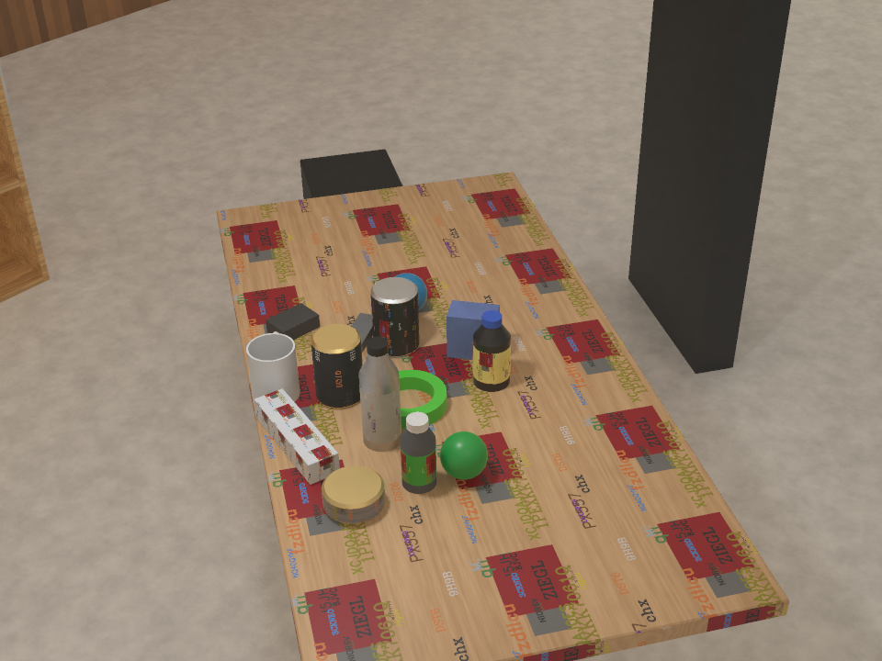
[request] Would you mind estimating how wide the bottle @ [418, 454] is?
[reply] 0.05 m
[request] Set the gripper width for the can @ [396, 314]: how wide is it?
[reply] 0.07 m
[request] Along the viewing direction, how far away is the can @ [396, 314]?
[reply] 1.84 m
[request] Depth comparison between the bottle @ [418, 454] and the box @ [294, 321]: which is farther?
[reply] the box
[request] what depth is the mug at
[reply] 1.74 m
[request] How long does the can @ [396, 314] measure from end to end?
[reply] 0.13 m
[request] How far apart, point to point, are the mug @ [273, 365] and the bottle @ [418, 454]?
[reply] 0.29 m
